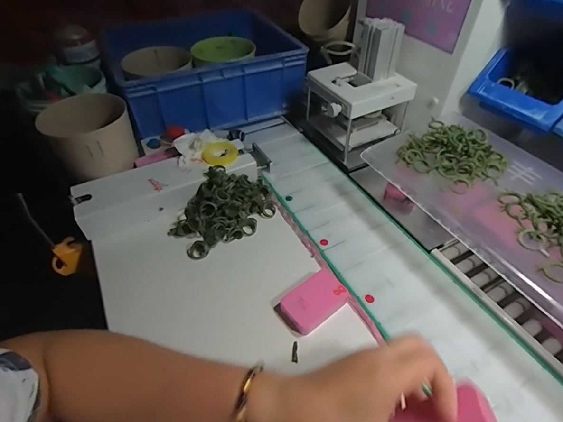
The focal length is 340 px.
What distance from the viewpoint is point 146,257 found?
0.446 meters

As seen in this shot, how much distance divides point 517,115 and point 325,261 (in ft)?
1.017

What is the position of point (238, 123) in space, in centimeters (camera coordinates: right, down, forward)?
(-8.2, -16.7, 64.8)

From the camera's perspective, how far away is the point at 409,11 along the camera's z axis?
1.722 ft

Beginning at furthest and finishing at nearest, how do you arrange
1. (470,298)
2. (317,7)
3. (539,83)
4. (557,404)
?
(317,7), (539,83), (470,298), (557,404)

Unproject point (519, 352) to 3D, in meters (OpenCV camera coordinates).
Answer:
(0.243, 0.145, 0.349)

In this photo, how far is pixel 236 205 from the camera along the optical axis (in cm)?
47.4

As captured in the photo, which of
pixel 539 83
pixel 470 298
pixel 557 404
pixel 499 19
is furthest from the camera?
pixel 539 83

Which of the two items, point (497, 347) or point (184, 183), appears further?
point (184, 183)

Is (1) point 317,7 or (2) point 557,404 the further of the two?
(1) point 317,7

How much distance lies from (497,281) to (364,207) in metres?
0.187

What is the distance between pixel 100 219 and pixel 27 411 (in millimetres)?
254

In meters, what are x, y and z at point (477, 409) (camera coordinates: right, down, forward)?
(0.136, 0.138, 0.236)

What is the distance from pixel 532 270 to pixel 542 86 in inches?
12.29

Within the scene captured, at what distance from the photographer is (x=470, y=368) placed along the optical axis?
338 mm

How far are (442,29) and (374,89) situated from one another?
11.7cm

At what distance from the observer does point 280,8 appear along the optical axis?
1.190 m

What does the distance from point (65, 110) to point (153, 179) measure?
163mm

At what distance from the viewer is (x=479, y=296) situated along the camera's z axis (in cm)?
40.1

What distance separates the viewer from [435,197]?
38.3 cm

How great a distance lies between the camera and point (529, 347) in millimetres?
356

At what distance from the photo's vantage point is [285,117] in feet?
2.279

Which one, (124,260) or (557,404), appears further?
(124,260)
